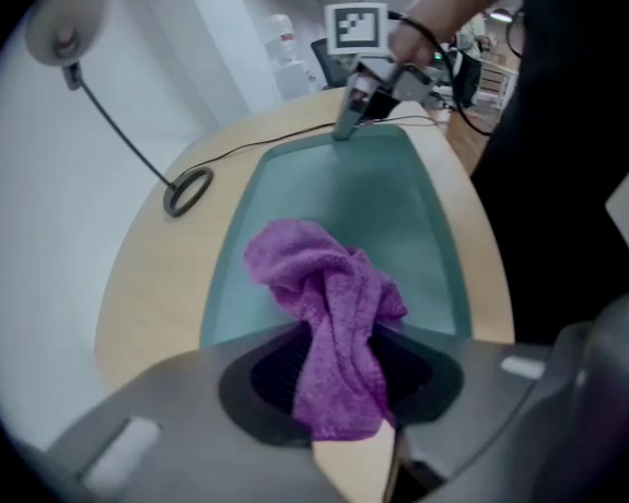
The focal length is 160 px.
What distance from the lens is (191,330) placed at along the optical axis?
16.5 centimetres

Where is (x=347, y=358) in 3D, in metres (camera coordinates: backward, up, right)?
(-0.092, -0.066, 0.019)

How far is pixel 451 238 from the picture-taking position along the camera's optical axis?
0.123 m

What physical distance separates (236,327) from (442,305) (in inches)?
7.38

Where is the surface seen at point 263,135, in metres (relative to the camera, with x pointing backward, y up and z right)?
(-0.340, 0.282, -0.129)

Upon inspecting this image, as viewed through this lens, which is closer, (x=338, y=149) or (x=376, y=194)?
(x=376, y=194)

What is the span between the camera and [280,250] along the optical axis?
115 mm

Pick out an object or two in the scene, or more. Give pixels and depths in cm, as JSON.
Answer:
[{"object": "tray", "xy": [349, 198], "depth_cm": 17.7}, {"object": "cloth", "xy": [327, 314], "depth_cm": 10.3}]

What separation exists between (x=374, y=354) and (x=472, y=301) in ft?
0.298

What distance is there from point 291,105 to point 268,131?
0.568 feet

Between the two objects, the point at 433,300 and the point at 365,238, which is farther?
the point at 365,238

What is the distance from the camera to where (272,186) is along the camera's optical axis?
22.8cm

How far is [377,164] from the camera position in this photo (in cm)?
18.7

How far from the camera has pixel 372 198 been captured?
0.168 meters

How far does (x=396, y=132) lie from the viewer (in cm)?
19.9

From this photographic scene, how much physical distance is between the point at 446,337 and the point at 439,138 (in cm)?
27.7

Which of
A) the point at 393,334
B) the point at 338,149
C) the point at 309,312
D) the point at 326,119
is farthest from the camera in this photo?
the point at 326,119

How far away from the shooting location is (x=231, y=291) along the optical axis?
0.565ft
